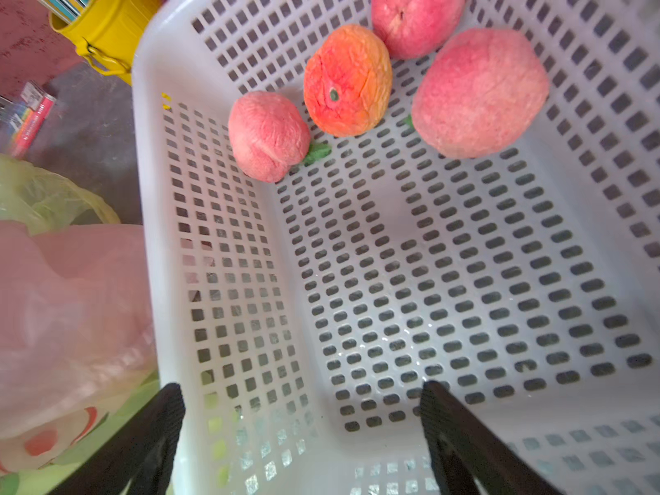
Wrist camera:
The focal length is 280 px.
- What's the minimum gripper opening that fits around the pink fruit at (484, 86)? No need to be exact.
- 0.06 meters
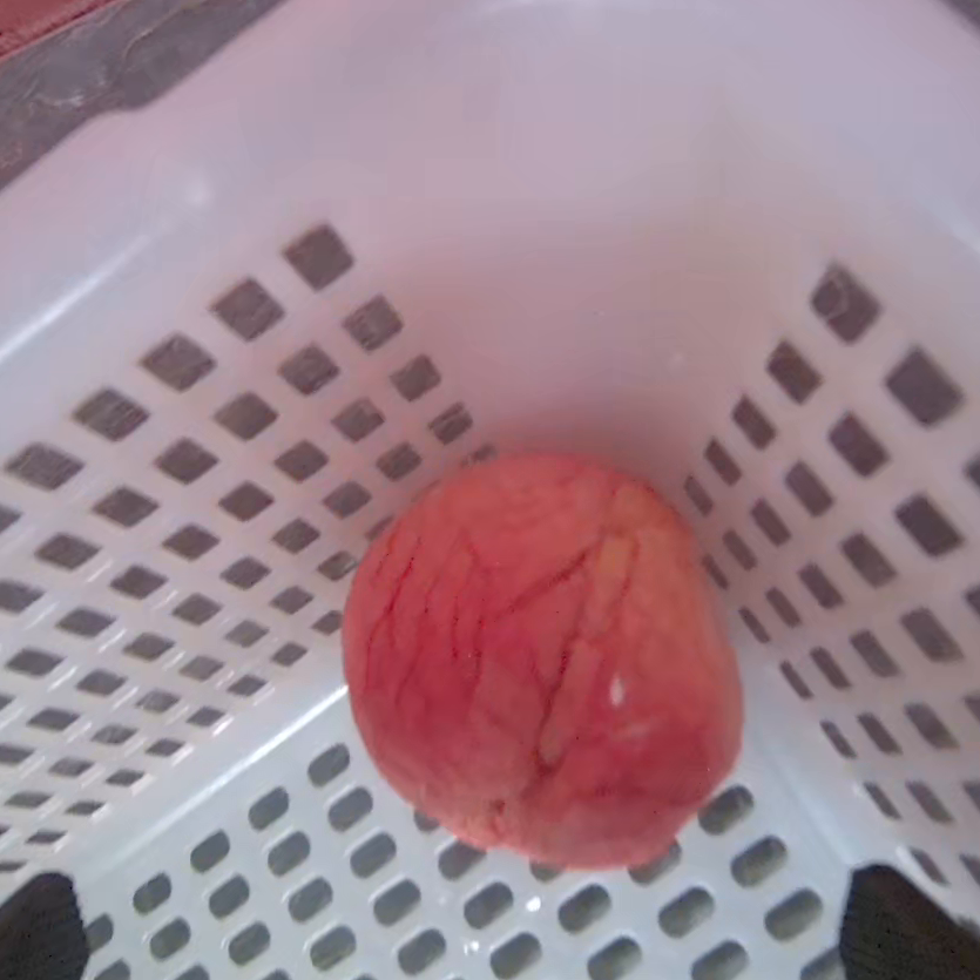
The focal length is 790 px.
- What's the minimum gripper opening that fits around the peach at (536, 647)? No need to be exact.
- 0.05 meters
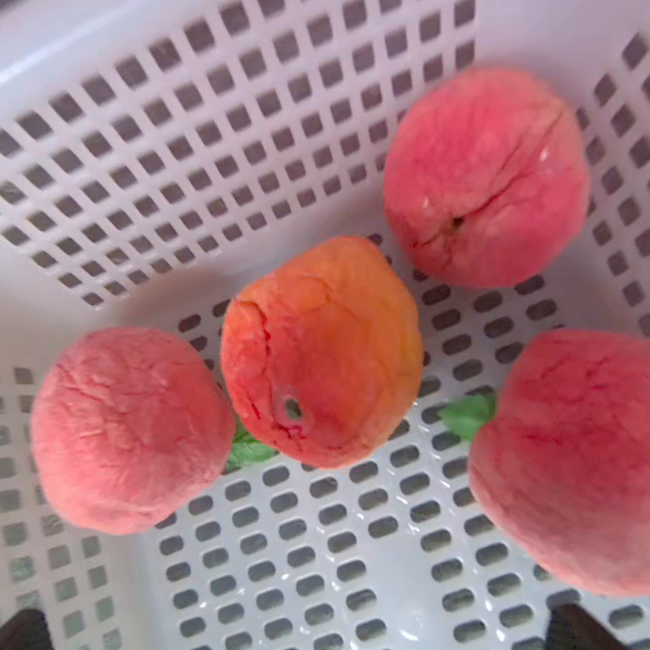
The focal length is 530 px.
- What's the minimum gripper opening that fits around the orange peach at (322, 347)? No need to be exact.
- 0.06 meters
